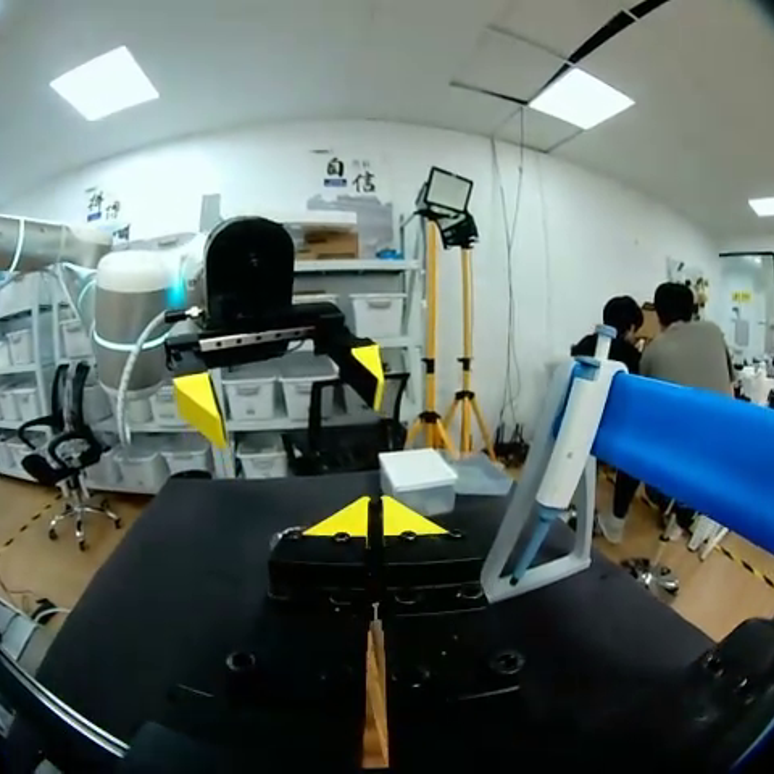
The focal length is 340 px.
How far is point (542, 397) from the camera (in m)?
2.625
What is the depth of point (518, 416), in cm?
260.8
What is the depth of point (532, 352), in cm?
255.0
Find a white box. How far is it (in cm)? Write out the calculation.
Position in the image: (376, 310)
Opposite edges: (378, 294), (379, 338)
Apparent span = √((379 - 378)² + (338 - 294)²) = 44 px
True span ≈ 23.4 cm
Distance = focal length · true span / apparent span = 340 · 23.4 / 44 = 180.8 cm
